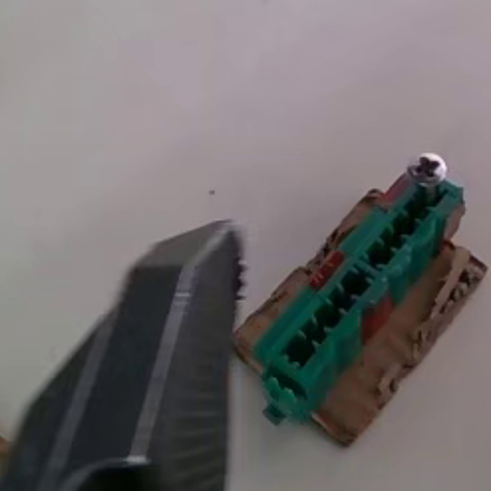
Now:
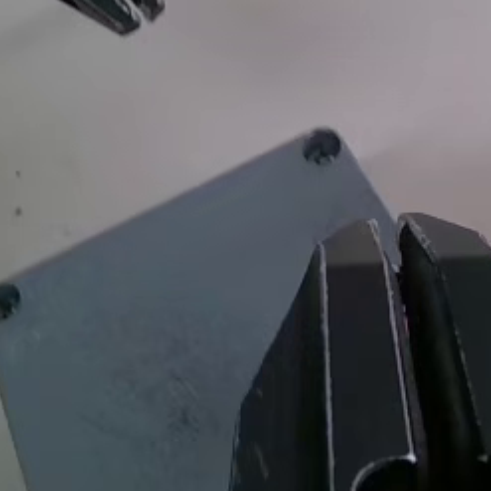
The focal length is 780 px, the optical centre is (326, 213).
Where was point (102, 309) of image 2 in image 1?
out of view
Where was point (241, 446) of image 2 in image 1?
on the gripper
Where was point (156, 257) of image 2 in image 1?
out of view
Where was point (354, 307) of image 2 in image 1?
on the gripper
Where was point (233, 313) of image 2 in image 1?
out of view
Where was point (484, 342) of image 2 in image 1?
on the gripper
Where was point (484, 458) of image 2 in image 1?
on the gripper
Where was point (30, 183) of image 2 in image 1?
out of view
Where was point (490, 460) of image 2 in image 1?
on the gripper
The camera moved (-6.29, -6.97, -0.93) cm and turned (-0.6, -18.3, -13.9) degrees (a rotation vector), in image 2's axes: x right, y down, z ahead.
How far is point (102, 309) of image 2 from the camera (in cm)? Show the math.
Same point in image 1: out of view, so can't triangulate
Estimated depth: about 13.5 cm
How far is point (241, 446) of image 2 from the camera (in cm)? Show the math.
Same point in image 1: it moves with the camera, so can't triangulate
Estimated depth: about 6.4 cm
